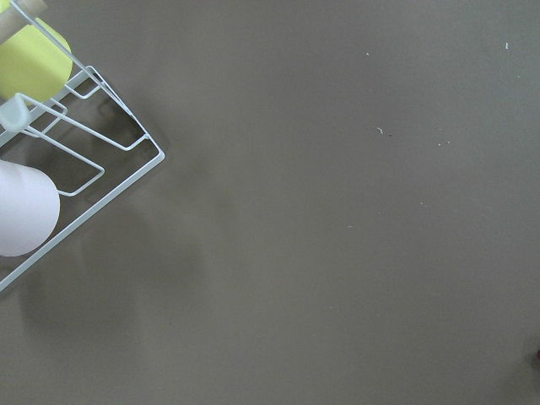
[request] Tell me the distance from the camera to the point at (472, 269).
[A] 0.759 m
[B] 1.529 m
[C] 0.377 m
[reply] C
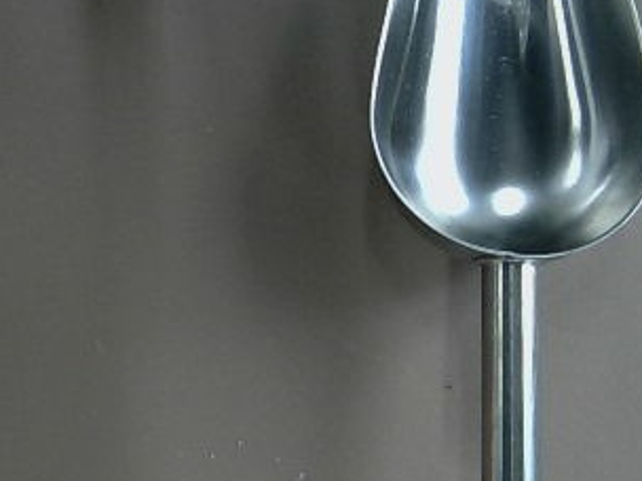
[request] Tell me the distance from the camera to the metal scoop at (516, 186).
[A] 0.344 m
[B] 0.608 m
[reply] A
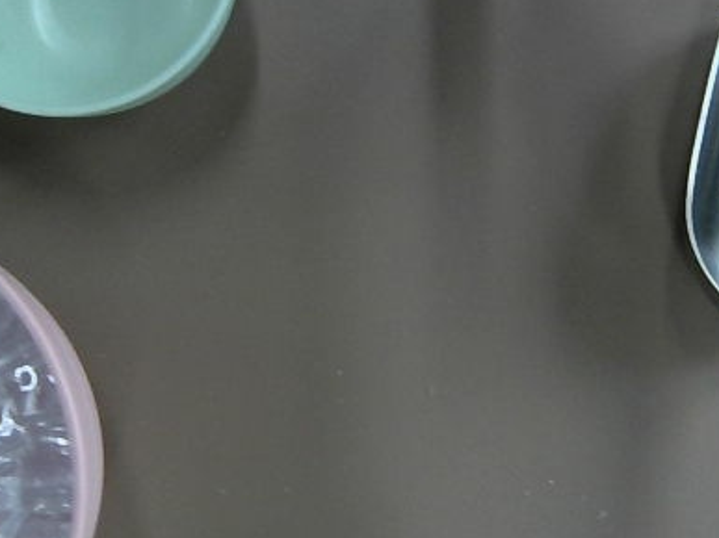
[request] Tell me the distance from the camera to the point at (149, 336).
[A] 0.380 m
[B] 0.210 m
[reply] A
